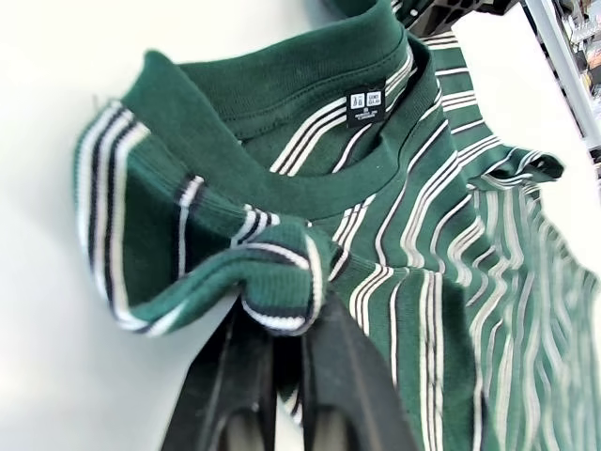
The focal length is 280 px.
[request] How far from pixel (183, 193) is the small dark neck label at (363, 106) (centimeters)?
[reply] about 10.7 cm
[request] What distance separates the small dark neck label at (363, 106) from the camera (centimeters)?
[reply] about 14.4 cm
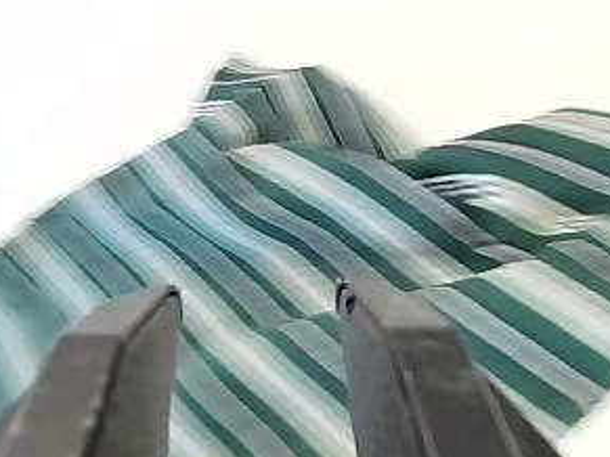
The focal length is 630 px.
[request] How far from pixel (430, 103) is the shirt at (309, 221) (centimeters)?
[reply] about 8.7 cm
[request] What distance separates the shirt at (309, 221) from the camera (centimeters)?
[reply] about 26.2 cm
